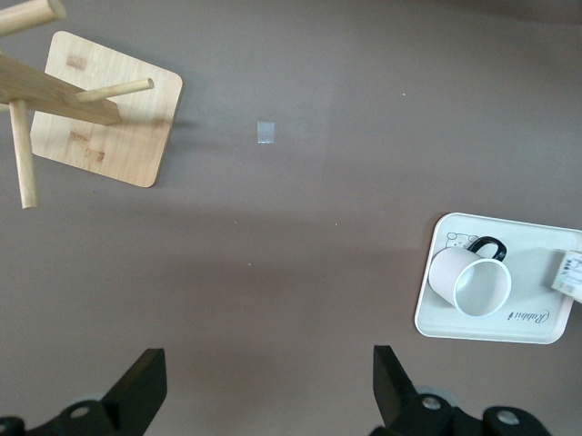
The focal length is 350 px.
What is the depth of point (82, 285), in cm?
50.2
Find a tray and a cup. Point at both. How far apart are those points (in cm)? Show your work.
Tray: at (534, 315), depth ≈ 64.5 cm
Cup: at (474, 282), depth ≈ 59.6 cm
Offset across the image ≈ 15.5 cm
Depth offset = 64.5 − 59.6 = 4.9 cm
Straight-line distance = √(offset across the image² + depth offset²) = √(15.5² + 4.9²) = 16.3 cm
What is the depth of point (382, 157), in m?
0.540
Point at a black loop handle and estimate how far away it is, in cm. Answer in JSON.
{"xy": [500, 254], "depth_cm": 52.4}
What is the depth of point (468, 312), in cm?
53.4
